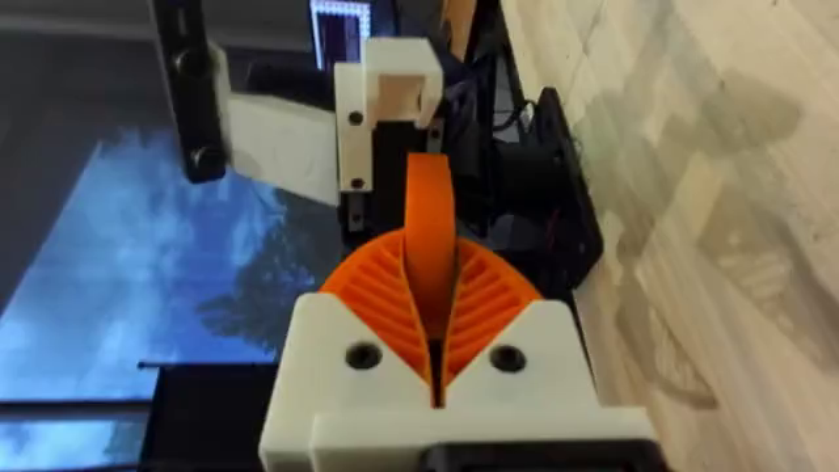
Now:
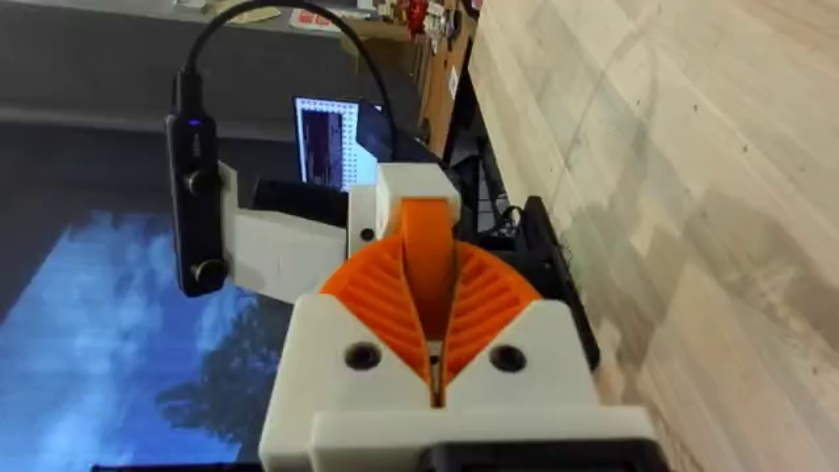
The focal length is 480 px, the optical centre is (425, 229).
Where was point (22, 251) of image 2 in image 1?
[58, 168]
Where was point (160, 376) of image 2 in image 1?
[197, 286]
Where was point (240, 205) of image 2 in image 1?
[233, 88]
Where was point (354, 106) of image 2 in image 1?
[369, 7]
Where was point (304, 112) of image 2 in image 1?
[319, 15]
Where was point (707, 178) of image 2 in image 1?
[729, 45]
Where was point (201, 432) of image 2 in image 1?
[239, 338]
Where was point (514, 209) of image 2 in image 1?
[528, 103]
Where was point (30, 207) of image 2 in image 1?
[60, 125]
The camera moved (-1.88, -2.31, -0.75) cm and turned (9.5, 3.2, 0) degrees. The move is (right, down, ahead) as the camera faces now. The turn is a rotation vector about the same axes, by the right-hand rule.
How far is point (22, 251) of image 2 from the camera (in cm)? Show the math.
Same point in image 1: (58, 168)
Lens distortion: small
Corrected for the turn = (58, 168) rotated by (-9.5, -3.2, 0) degrees = (17, 247)
Parallax in x = 17 - 22 = -5 px, too small to triangulate
Depth ≈ 232.9 cm
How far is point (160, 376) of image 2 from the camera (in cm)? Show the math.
Same point in image 1: (197, 286)
Lens distortion: small
Corrected for the turn = (197, 286) rotated by (-9.5, -3.2, 0) degrees = (154, 372)
Parallax in x = 154 - 160 = -6 px, too small to triangulate
Depth ≈ 216.1 cm
